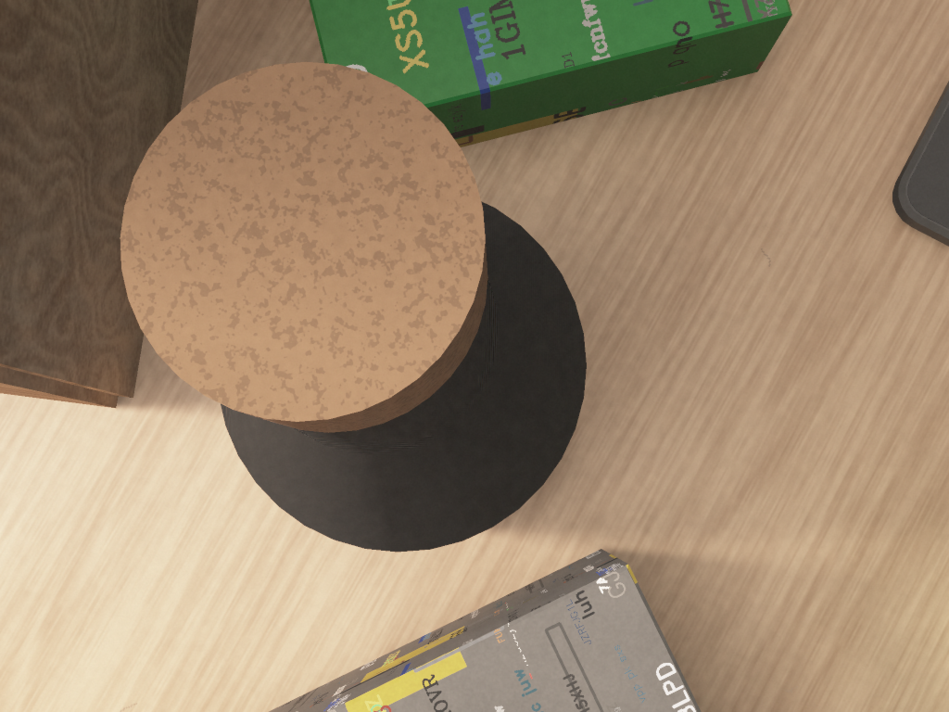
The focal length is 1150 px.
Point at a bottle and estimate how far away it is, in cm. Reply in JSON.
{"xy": [353, 307], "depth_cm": 9.4}
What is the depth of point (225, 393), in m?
0.09
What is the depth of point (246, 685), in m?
0.32
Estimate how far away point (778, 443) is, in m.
0.32
